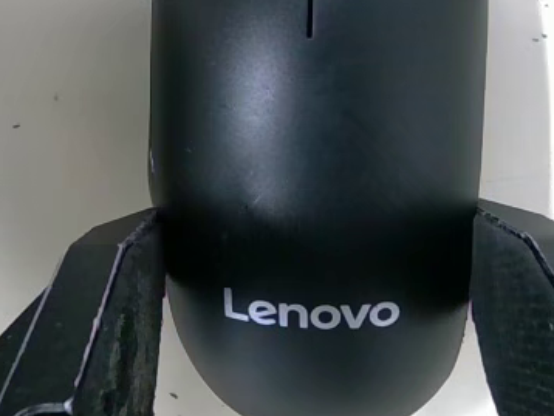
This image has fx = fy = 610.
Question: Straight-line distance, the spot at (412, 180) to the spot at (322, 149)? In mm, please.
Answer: 14 mm.

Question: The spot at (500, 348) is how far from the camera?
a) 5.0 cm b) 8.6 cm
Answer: b

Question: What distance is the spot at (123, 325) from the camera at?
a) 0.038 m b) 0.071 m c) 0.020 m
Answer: b

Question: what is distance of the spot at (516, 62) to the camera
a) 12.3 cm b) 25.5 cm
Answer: a

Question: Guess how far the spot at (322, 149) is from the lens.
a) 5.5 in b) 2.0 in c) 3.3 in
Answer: c

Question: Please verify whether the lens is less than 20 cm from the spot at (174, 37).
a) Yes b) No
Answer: a

